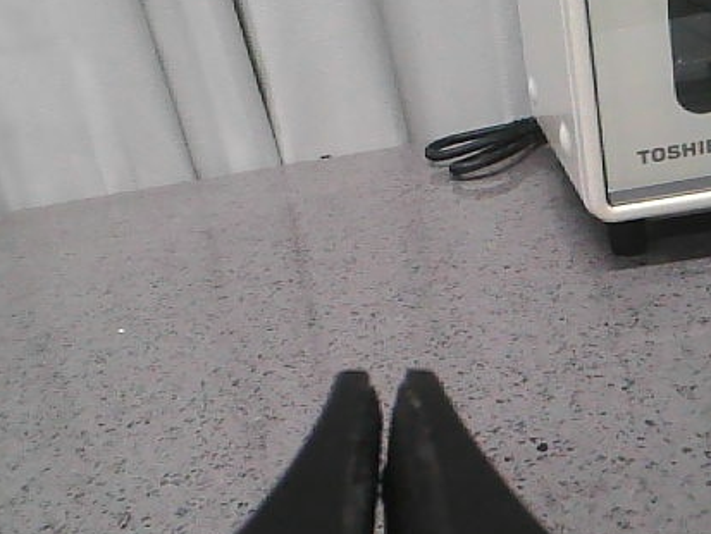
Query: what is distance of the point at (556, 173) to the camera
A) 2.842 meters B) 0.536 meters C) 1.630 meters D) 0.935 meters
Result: B
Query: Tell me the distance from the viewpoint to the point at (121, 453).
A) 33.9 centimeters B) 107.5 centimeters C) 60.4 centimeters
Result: A
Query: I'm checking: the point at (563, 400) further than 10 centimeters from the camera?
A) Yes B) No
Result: A
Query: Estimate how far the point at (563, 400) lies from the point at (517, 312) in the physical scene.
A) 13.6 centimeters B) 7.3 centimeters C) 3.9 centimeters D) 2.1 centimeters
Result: B
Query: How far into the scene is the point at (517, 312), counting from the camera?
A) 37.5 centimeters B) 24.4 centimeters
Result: A
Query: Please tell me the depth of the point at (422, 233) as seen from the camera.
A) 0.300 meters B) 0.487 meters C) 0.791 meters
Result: B
